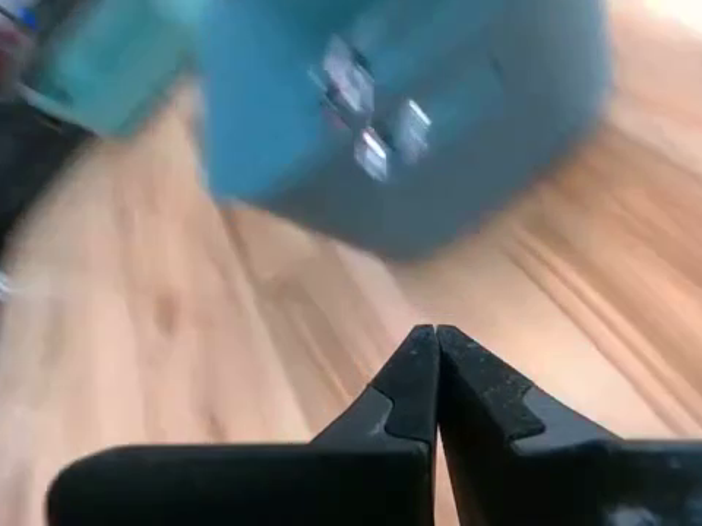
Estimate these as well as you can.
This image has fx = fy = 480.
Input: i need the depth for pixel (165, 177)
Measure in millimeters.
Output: Roughly 512 millimeters.
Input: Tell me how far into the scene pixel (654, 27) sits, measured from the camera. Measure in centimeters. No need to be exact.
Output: 19 centimeters from the camera.
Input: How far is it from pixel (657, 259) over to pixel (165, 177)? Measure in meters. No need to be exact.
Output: Around 0.48 meters, point to point.
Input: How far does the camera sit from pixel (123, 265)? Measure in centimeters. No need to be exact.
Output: The depth is 48 centimeters.
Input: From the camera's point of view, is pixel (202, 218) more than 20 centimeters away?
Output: Yes.
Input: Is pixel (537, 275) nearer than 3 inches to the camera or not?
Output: No.
